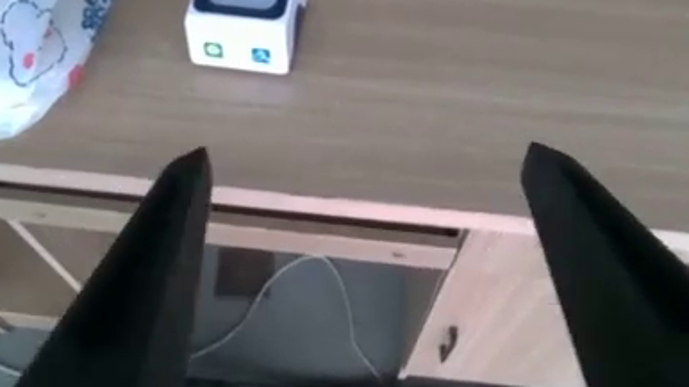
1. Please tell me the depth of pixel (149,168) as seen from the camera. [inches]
~19.4 inches.
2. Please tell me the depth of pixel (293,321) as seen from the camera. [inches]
~45.0 inches.
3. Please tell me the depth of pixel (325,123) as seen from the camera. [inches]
~20.7 inches.
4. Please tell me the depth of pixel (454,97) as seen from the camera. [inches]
~21.6 inches.
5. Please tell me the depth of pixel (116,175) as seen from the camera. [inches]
~19.2 inches.
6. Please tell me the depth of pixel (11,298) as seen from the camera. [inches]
~41.1 inches.
